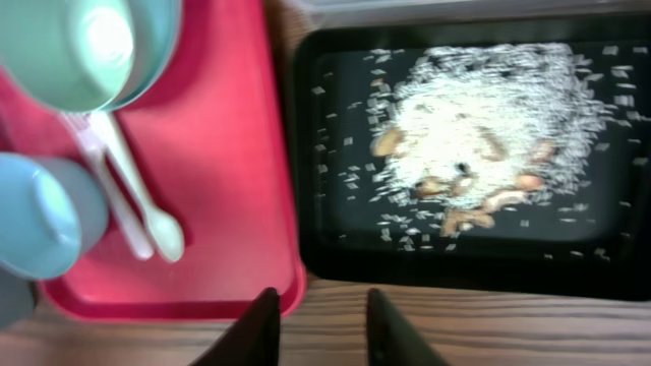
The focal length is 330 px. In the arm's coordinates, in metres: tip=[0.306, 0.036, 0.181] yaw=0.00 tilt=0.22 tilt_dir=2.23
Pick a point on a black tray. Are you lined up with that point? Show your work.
Black tray: pixel (498, 260)
Going straight down, the gripper lands at: (354, 168)
Gap right in the picture ≈ 0.122 m
Gap up in the picture ≈ -0.074 m
Picture right, in the arm's axes = (cos(yaw), sin(yaw)) = (cos(0.00), sin(0.00)) = (1.000, 0.000)
Picture up, in the arm's axes = (-sin(yaw), cos(yaw)) = (0.000, 1.000)
Move = gap right × picture right + gap up × picture up = 0.122 × (1.000, 0.000) + (-0.074) × (0.000, 1.000) = (0.122, -0.074) m
Goal = tip + move = (0.306, 0.036) + (0.122, -0.074) = (0.428, -0.038) m
Distance to move = √(0.122² + (-0.074)²) = 0.143 m
Lined up (within 0.02 m)? 0.143 ≥ 0.02, so no
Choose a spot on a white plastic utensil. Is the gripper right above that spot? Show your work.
White plastic utensil: pixel (161, 224)
Going straight down, the gripper lands at: (354, 168)
Gap right in the picture ≈ -0.180 m
Gap up in the picture ≈ -0.058 m
Picture right, in the arm's axes = (cos(yaw), sin(yaw)) = (cos(0.00), sin(0.00)) = (1.000, 0.000)
Picture up, in the arm's axes = (-sin(yaw), cos(yaw)) = (0.000, 1.000)
Move = gap right × picture right + gap up × picture up = -0.180 × (1.000, 0.000) + (-0.058) × (0.000, 1.000) = (-0.180, -0.058) m
Goal = tip + move = (0.306, 0.036) + (-0.180, -0.058) = (0.126, -0.022) m
Distance to move = √((-0.180)² + (-0.058)²) = 0.189 m
Lined up (within 0.02 m)? 0.189 ≥ 0.02, so no
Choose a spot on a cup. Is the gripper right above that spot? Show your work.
Cup: pixel (53, 203)
Going straight down, the gripper lands at: (354, 168)
Gap right in the picture ≈ -0.309 m
Gap up in the picture ≈ -0.049 m
Picture right, in the arm's axes = (cos(yaw), sin(yaw)) = (cos(0.00), sin(0.00)) = (1.000, 0.000)
Picture up, in the arm's axes = (-sin(yaw), cos(yaw)) = (0.000, 1.000)
Move = gap right × picture right + gap up × picture up = -0.309 × (1.000, 0.000) + (-0.049) × (0.000, 1.000) = (-0.309, -0.049) m
Goal = tip + move = (0.306, 0.036) + (-0.309, -0.049) = (-0.003, -0.013) m
Distance to move = √((-0.309)² + (-0.049)²) = 0.313 m
Lined up (within 0.02 m)? 0.313 ≥ 0.02, so no
